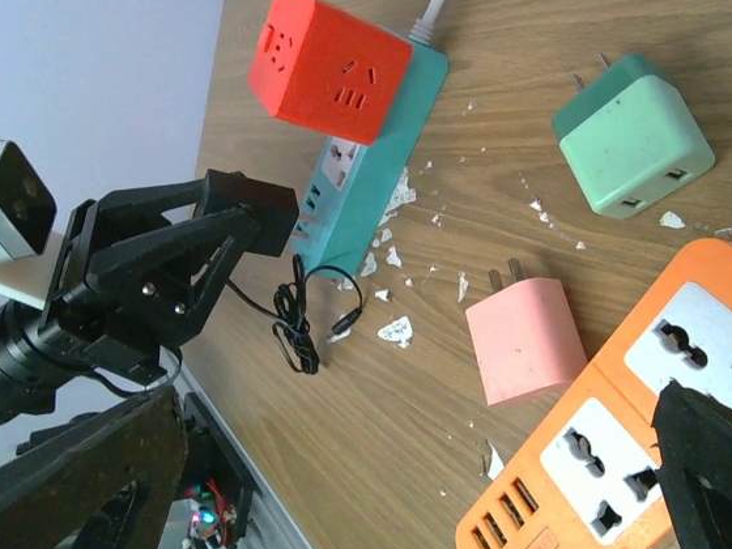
how far to the red cube socket from the fingertips
Answer in a sentence.
Answer:
The gap between the jaw tips and the red cube socket is about 19.7cm.
Along the approach vector, what's the offset from the TCP to the orange power strip? Answer in a sentence.
Answer:
Along the tool axis, the orange power strip sits beyond the tool tip by 4.4cm.
Must the end effector translate rightward to align with the orange power strip? (yes/no)
Answer:
Yes
